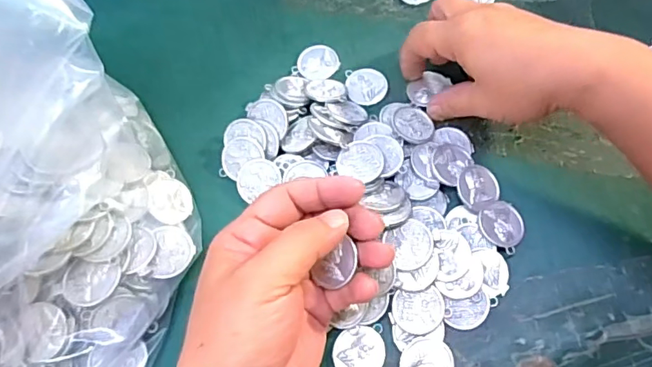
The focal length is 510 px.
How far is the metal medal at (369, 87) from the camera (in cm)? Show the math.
Edges: (345, 87), (388, 87)
Actual size ~ 3.0 cm
Size in pixels = 388 - 345 = 43 px
Depth = focal length * actual size / size in pixels = 510 * 3.0 / 43 = 35.6 cm
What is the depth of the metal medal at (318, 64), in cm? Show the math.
Edges: (296, 62), (340, 62)
Actual size ~ 3.2 cm
Size in pixels = 340 - 296 = 44 px
Depth = focal length * actual size / size in pixels = 510 * 3.2 / 44 = 37.1 cm
